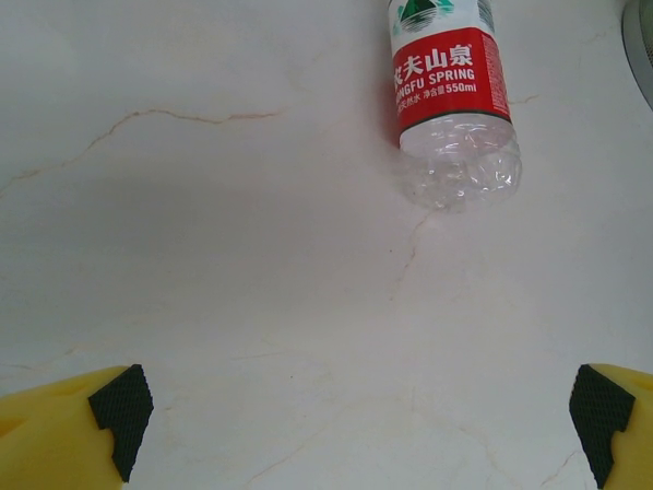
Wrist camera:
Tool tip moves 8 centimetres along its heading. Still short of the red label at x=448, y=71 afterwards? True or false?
true
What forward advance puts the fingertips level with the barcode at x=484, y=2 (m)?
0.210 metres
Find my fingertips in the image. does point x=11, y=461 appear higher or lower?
lower
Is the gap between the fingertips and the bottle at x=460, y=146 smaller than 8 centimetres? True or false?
false
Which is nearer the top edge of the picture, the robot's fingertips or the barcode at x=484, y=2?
the barcode at x=484, y=2
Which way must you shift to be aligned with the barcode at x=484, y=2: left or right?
right
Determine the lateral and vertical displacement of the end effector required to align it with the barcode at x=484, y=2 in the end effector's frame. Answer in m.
right: 0.075 metres and up: 0.082 metres
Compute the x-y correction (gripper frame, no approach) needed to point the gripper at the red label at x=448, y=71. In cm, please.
right: 4.9 centimetres and up: 4.8 centimetres
